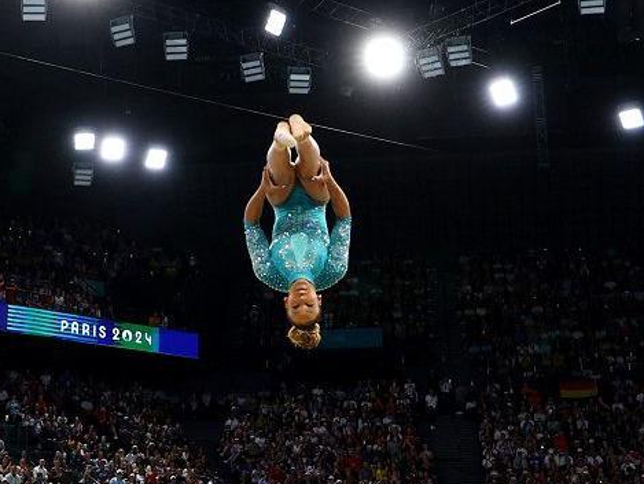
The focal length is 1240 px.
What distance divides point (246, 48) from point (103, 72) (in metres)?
4.64

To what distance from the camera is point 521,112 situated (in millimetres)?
31634

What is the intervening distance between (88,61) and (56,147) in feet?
13.8

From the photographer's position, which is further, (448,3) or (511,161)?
(511,161)

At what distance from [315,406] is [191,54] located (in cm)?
904

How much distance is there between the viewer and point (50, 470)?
80.7ft

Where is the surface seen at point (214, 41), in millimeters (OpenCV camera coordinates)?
(-2318, -4309, 26950)

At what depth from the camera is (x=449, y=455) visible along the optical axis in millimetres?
29217

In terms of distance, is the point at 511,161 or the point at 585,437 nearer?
the point at 585,437

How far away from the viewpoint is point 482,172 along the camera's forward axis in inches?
1344

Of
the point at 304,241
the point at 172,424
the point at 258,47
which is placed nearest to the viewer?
the point at 304,241

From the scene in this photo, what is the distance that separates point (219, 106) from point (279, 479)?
371 inches

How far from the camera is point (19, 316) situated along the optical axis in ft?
93.9

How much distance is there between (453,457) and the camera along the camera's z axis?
29.1m

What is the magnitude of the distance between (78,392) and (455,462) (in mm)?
9268

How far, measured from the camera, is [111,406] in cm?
3018

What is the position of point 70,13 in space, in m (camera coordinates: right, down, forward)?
(-5.45, -4.95, 27.02)

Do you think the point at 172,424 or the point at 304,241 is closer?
the point at 304,241

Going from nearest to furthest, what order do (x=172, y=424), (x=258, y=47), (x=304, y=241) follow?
1. (x=304, y=241)
2. (x=258, y=47)
3. (x=172, y=424)

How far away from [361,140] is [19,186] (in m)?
9.48

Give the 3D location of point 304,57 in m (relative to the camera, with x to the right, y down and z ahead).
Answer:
(-0.36, -3.71, 25.12)

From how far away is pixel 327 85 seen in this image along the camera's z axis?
93.9ft

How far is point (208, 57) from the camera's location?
27062 millimetres
